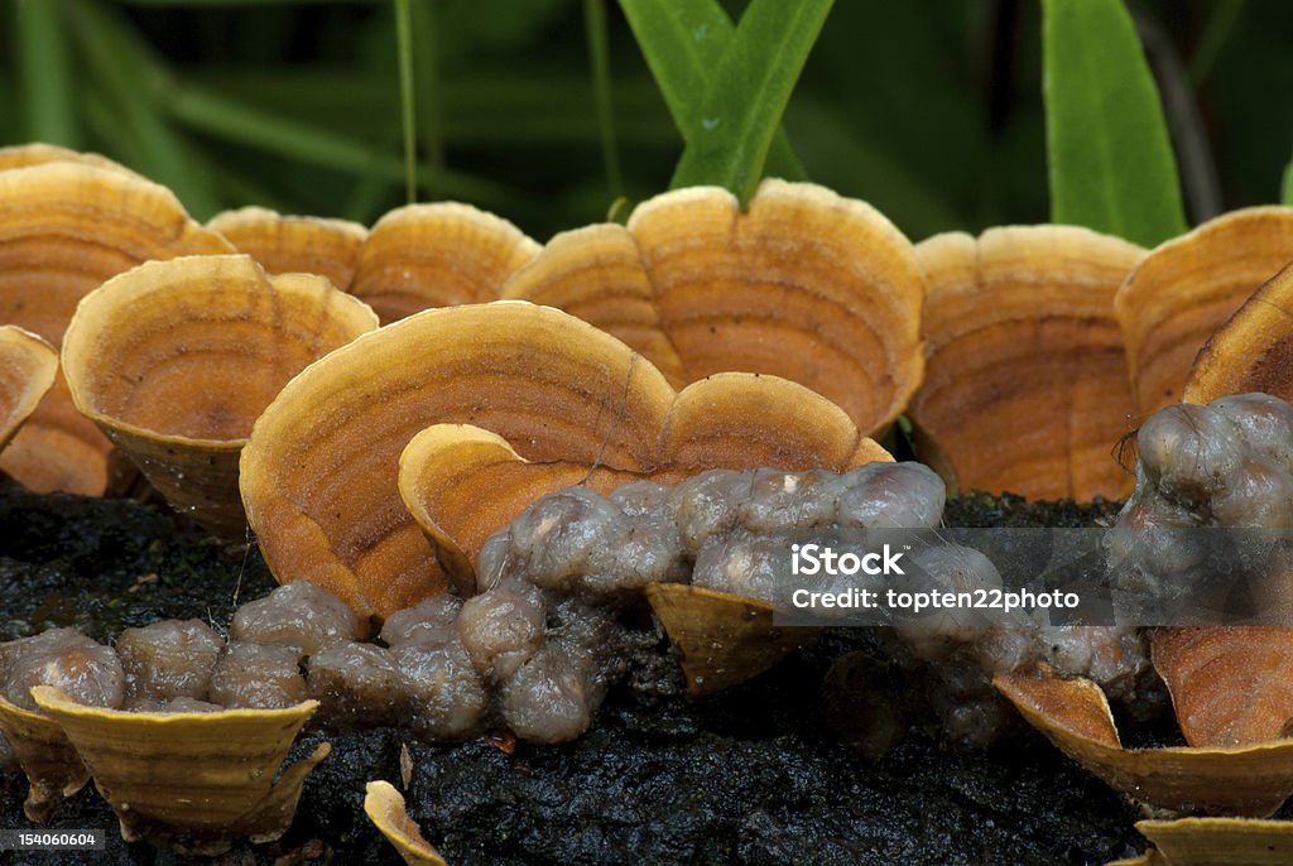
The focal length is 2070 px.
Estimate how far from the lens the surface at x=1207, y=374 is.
Approx. 0.160 m.

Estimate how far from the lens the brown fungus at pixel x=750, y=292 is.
Approx. 0.186 m.

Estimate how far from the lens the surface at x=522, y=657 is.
Approx. 0.148 m.

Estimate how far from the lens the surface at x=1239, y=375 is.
Approx. 0.159 m.

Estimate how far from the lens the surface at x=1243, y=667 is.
Approx. 0.146 m.

